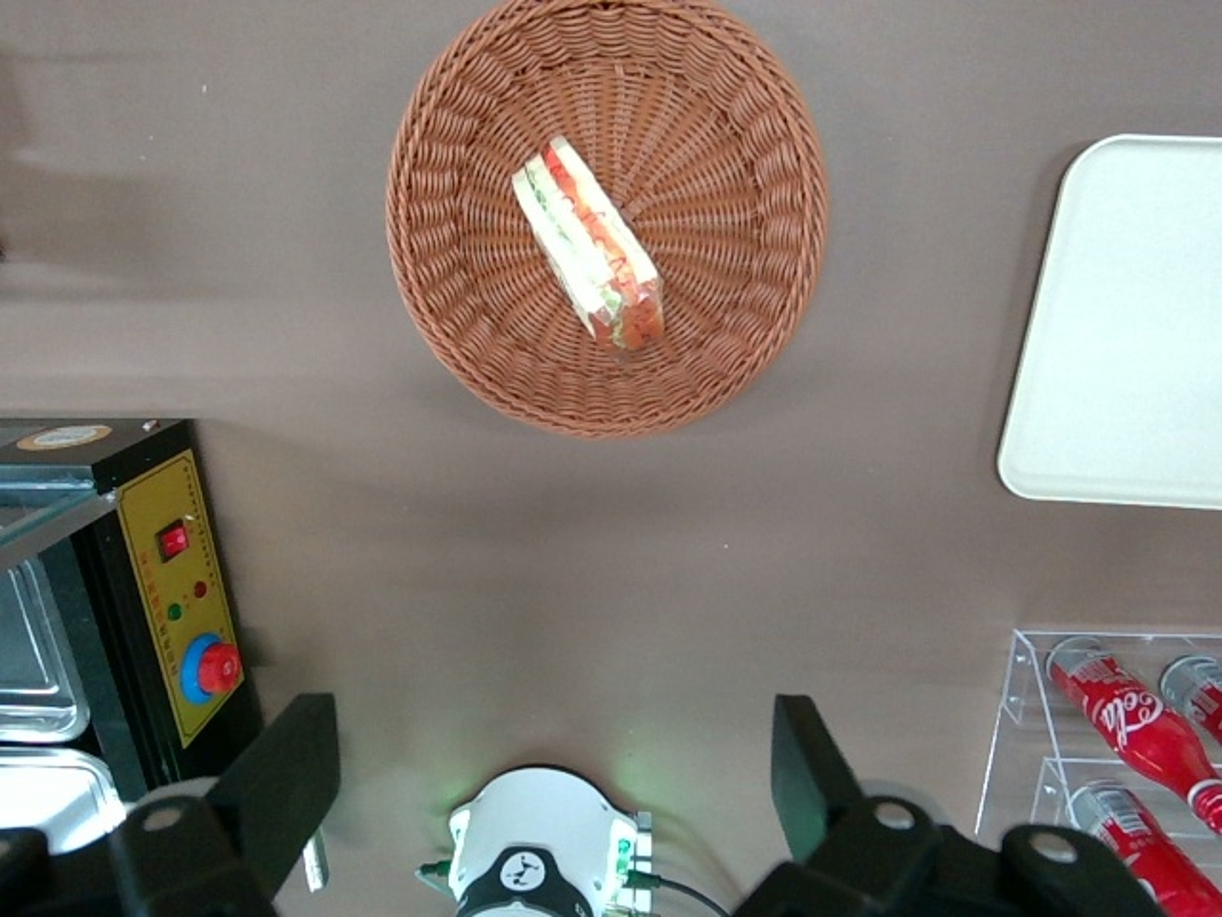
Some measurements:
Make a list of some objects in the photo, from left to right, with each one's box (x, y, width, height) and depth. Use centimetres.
- black toaster oven: [0, 420, 262, 430]; 55.6 cm
- brown wicker basket: [388, 0, 439, 437]; 50.9 cm
- wrapped sandwich: [512, 138, 152, 214]; 43.0 cm
- clear acrylic bottle rack: [976, 630, 246, 255]; 68.0 cm
- white tray: [999, 136, 223, 372]; 56.1 cm
- red soda bottle: [1046, 636, 176, 197]; 53.4 cm
- red soda bottle: [1069, 779, 153, 138]; 56.8 cm

